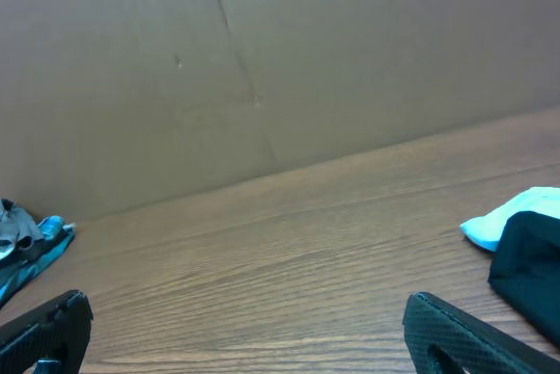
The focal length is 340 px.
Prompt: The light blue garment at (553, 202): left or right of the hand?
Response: Right.

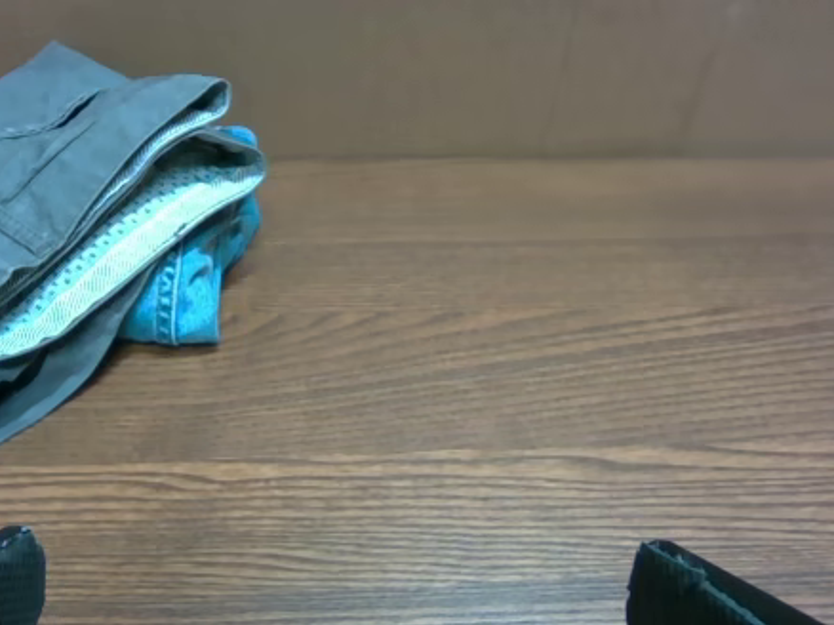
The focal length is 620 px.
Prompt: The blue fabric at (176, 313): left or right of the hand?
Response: Left.

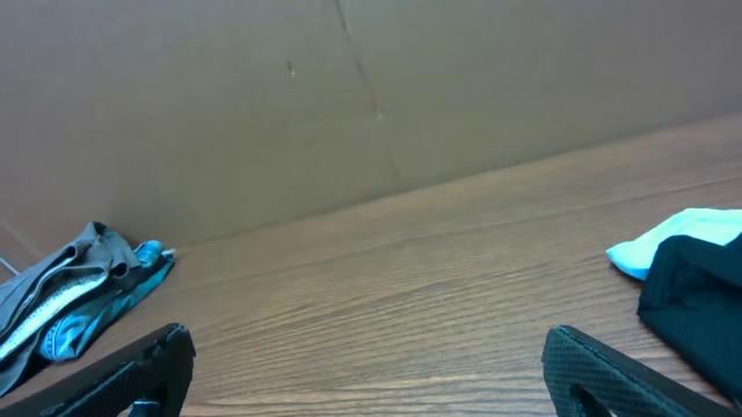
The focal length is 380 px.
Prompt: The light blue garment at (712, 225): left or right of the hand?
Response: Right.

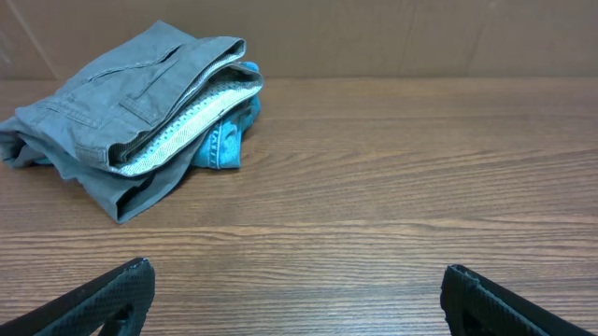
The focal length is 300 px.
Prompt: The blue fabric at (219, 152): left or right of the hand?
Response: Left.

